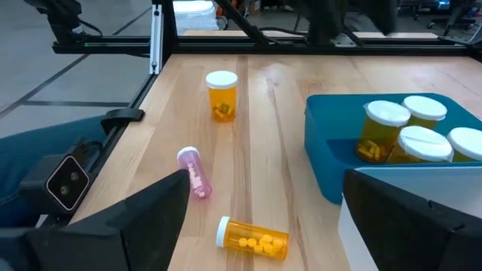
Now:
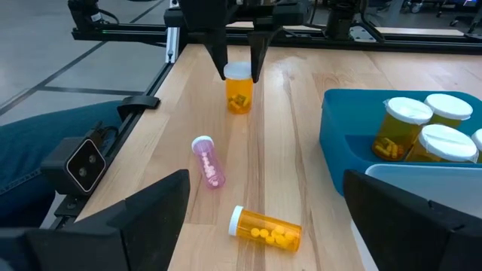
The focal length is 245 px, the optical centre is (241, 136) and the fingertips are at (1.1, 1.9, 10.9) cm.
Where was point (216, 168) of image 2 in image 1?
[202, 178]
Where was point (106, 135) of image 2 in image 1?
[89, 151]
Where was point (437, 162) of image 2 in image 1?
[416, 162]
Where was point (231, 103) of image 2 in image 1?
[215, 112]
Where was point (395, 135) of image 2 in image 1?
[376, 138]
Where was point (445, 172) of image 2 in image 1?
[424, 172]
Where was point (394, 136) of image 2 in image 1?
[375, 139]
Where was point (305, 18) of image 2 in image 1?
[289, 25]
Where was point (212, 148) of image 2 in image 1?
[198, 159]
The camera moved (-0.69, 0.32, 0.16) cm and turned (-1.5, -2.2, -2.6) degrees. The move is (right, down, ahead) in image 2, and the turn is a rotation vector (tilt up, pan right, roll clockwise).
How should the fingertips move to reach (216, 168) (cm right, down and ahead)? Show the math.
Match in image 1: (202, 178)
Lens distortion: small
With the camera's turn undone = (202, 178) rotated by (1.5, 2.2, 2.6) degrees = (210, 170)
Shift in x = 210 - 216 = -6 px, too small to triangulate
Depth by eye ≈ 27.6 cm
Right of the camera = (x - centre x) · depth / focal length = (216 - 241) · 27.6 / 245 = -2.8 cm
Down from the camera = (y - centre y) · depth / focal length = (168 - 136) · 27.6 / 245 = 3.6 cm
From the fingertips = (right, down, depth) - fingertips = (-2.8, 3.6, 27.6) - (1.1, 1.9, 10.9) = (-3.9, 1.7, 16.7) cm
Would the fingertips close on that exact spot? no
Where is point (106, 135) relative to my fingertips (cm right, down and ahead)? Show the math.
Match in image 1: (89, 151)
Lens distortion: small
With the camera's turn undone = (89, 151) rotated by (1.5, 2.2, 2.6) degrees = (101, 138)
Shift in x = 101 - 106 = -5 px, too small to triangulate
Depth by eye ≈ 30.1 cm
Right of the camera ≈ -16.8 cm
Down from the camera ≈ -0.1 cm
From the fingertips = (right, down, depth) - fingertips = (-16.8, -0.1, 30.1) - (1.1, 1.9, 10.9) = (-17.9, -2.0, 19.2) cm
Would the fingertips close on that exact spot? no
